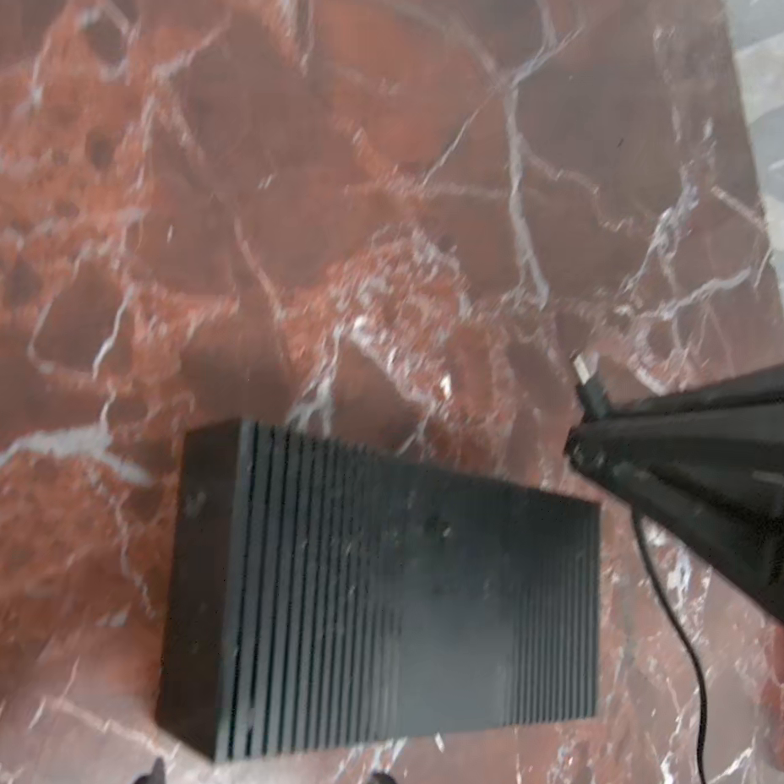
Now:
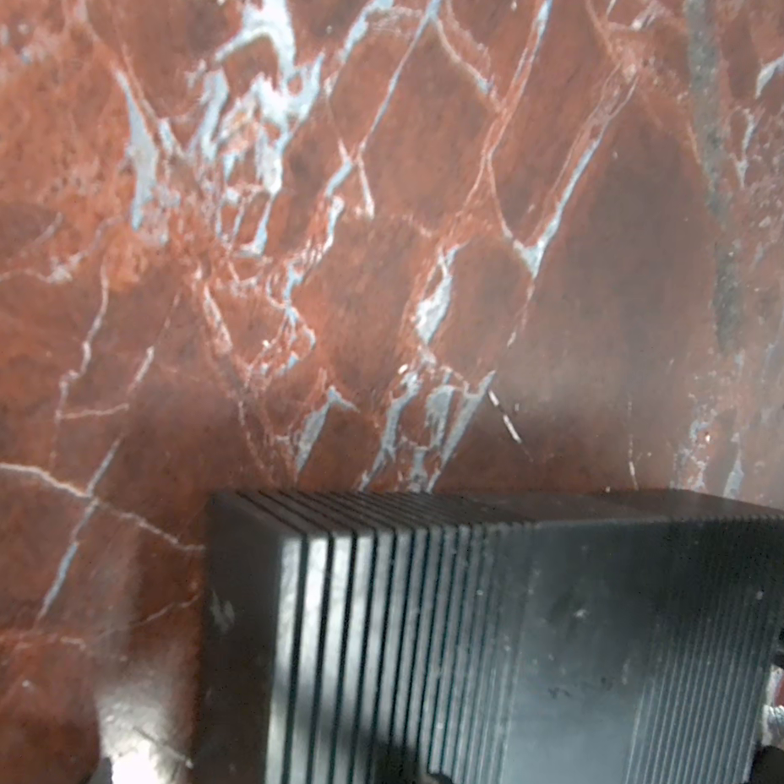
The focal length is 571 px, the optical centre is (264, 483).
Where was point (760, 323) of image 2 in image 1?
[601, 679]
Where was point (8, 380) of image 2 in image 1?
[144, 676]
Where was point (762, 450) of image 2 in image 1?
[610, 774]
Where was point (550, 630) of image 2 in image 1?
moved
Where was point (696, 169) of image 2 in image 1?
hidden
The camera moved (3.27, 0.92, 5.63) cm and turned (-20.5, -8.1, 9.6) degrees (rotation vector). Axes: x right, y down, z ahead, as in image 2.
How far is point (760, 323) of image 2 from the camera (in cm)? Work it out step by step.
Same point in image 1: (601, 679)
Lens distortion: small, but non-square pixels can throw off triangulation
Estimated depth ≈ 16.2 cm
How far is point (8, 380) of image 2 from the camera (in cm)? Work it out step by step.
Same point in image 1: (144, 676)
Lens distortion: small, but non-square pixels can throw off triangulation
Estimated depth ≈ 8.4 cm
